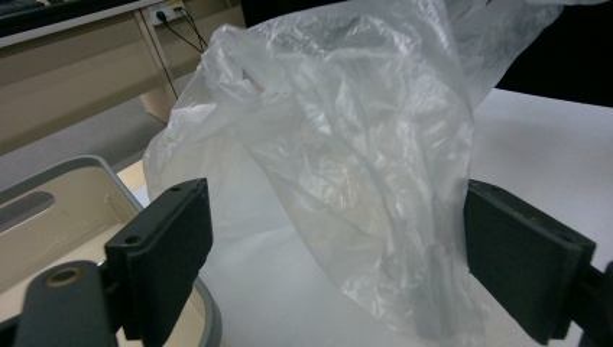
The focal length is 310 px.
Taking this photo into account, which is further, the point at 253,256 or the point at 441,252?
the point at 253,256

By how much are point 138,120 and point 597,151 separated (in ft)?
7.733

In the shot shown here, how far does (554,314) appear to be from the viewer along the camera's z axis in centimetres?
6.2

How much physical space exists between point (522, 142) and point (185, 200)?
1.294 feet

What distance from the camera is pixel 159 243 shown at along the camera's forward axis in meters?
0.067

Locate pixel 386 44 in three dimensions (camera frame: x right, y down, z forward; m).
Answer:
(0.029, -0.047, 0.114)

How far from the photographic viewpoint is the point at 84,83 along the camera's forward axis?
1375 millimetres

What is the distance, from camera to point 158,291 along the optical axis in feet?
0.213

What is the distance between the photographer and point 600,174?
314 millimetres

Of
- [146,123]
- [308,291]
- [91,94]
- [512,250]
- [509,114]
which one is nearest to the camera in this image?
[512,250]

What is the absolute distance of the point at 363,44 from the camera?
11.4cm

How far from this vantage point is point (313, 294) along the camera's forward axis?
0.858 ft

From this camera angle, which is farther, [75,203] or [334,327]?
[75,203]

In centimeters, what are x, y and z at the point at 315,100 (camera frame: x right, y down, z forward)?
(0.3, -2.5, 10.8)

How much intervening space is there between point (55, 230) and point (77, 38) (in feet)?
4.425

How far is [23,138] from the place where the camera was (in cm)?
130.3

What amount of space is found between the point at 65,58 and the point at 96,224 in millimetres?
1336

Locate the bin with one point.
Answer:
[45, 210]
